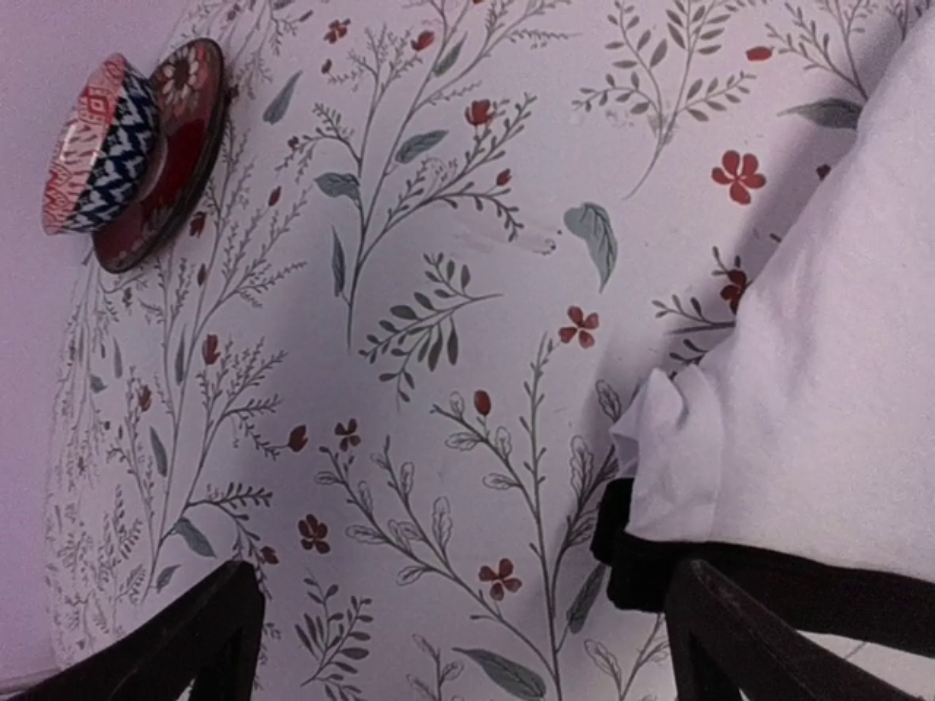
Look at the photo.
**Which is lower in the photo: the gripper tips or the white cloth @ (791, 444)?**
the gripper tips

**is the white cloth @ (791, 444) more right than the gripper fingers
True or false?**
true

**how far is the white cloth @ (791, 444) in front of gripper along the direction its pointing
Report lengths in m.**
0.015

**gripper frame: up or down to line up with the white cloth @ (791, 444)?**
up

